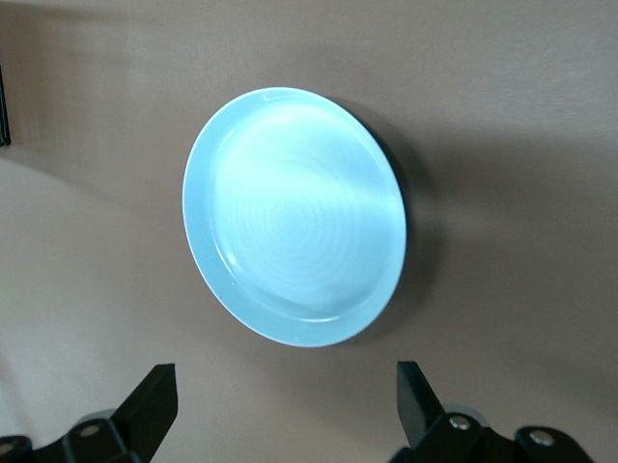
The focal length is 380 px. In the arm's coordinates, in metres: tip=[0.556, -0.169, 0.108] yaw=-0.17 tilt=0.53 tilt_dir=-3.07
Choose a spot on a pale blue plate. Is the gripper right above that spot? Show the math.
Pale blue plate: at (293, 204)
Where the gripper would land: (370, 288)
Offset right in the image ≈ -0.063 m
Offset up in the image ≈ 0.052 m
Image right, in the arm's axes = (cos(yaw), sin(yaw)) = (cos(-0.17), sin(-0.17)) = (0.986, -0.169)
Image up, in the arm's axes = (-sin(yaw), cos(yaw)) = (0.169, 0.986)
Move = offset right · image right + offset up · image up = -0.063 · (0.986, -0.169) + 0.052 · (0.169, 0.986) = (-0.053, 0.062) m
New position = tip + move = (0.556, -0.169) + (-0.053, 0.062) = (0.503, -0.107) m
Distance to move = √((-0.053)² + 0.062²) = 0.082 m
Lined up (within 0.02 m)? 0.082 ≥ 0.02, so no
